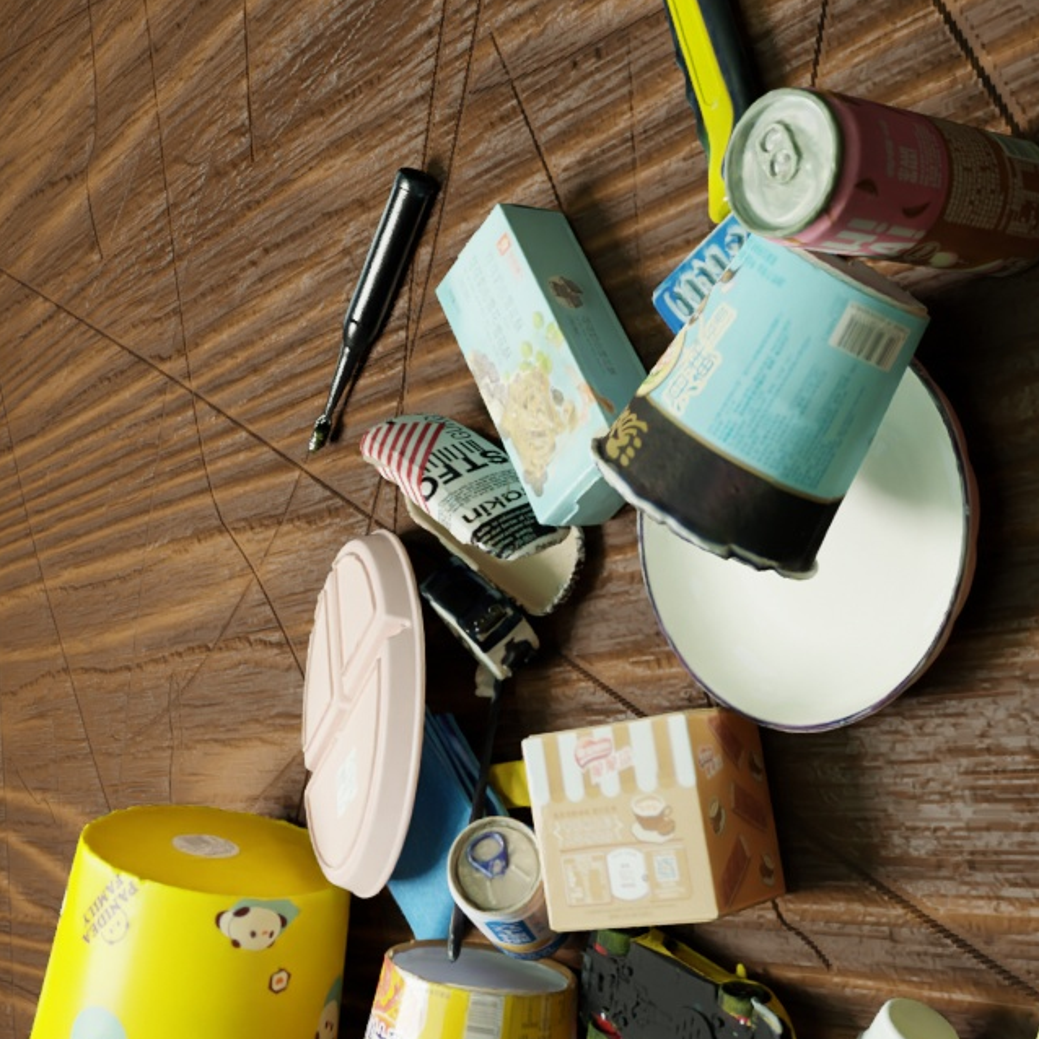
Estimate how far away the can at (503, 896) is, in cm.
79.1
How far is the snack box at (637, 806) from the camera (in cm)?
72.8
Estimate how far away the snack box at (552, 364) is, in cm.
82.4
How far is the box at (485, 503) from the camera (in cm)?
87.5
